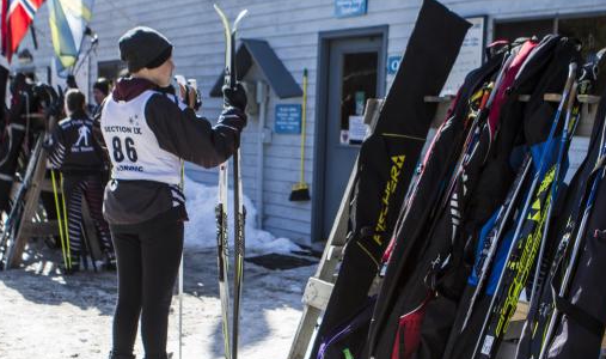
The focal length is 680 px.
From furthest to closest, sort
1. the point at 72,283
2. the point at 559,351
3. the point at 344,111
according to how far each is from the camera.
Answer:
the point at 344,111 → the point at 72,283 → the point at 559,351

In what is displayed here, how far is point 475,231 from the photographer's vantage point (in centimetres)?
324

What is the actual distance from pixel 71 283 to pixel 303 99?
3.58 meters

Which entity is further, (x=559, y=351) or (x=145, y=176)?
(x=145, y=176)

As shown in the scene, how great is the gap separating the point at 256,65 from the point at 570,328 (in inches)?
270

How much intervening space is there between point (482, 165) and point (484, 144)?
11 cm

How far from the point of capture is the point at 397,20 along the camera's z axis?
24.3ft

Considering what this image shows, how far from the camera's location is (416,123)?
3765 mm

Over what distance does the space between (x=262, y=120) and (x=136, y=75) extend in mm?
5654

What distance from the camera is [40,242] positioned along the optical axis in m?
8.69

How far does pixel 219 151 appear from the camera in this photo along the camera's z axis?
340 cm

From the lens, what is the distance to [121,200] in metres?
3.47

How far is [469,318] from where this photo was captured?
3064 millimetres

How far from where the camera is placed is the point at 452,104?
3.51 meters

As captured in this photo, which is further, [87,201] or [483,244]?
[87,201]

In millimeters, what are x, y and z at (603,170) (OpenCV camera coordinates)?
(1282, -39, 2787)

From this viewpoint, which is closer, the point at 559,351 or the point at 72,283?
the point at 559,351

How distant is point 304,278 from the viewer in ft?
22.3

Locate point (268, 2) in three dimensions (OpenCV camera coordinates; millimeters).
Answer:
(-443, -2342, 9151)

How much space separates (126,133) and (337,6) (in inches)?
202

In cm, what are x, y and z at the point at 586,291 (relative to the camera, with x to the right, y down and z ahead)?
(114, 45, 262)

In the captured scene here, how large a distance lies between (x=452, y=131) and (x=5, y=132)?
18.9 ft

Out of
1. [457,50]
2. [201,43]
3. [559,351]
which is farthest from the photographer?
[201,43]
